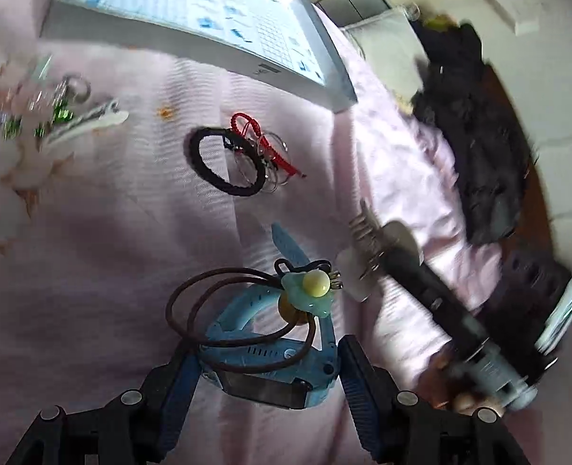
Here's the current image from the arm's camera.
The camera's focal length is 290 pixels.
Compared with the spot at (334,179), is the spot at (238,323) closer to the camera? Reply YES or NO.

YES

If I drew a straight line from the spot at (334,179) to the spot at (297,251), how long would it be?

roughly 0.161 metres

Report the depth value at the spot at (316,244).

roughly 0.233 metres

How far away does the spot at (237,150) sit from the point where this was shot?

roughly 0.193 metres

